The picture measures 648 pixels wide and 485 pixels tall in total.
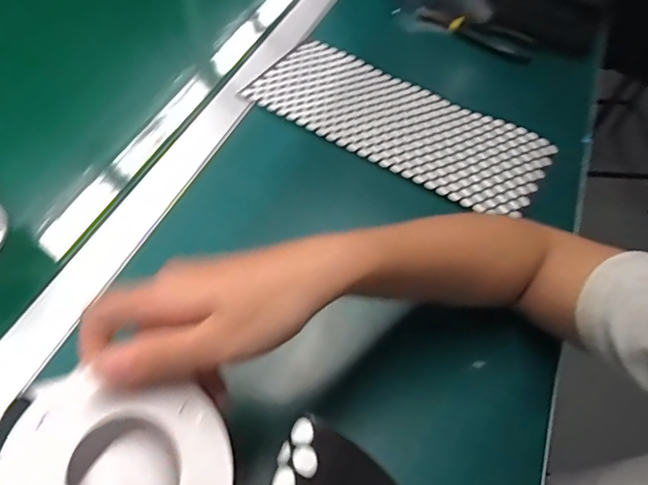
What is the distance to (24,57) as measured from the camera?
1.279 m

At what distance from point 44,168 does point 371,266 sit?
1519mm

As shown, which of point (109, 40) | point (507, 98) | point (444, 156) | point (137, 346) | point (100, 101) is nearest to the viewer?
point (137, 346)

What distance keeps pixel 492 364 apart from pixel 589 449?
4.58 inches

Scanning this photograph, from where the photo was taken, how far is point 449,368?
382 millimetres

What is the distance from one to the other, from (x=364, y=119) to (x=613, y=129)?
1.115m

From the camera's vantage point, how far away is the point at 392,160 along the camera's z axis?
49.0 centimetres

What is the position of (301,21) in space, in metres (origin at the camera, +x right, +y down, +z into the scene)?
(-0.047, -0.455, 1.016)

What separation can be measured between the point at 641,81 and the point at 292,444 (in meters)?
1.328

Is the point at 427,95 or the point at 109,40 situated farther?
the point at 109,40

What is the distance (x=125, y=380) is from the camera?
0.206 m

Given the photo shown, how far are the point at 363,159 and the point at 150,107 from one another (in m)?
1.143

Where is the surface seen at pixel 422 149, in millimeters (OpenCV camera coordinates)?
(101, -95, 502)

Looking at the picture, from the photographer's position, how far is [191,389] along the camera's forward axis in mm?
233

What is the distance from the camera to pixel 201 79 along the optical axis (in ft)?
4.579

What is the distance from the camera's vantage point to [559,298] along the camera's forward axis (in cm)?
33.8

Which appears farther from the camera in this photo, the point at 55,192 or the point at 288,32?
the point at 55,192

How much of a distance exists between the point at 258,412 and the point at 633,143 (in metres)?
1.402

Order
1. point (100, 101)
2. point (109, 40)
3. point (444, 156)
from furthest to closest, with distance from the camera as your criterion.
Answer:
point (100, 101) > point (109, 40) > point (444, 156)

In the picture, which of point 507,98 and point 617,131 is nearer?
point 507,98

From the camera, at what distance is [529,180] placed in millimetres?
483

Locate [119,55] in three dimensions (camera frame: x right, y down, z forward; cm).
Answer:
(-54.6, -49.9, 131.8)

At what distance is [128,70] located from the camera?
4.452ft
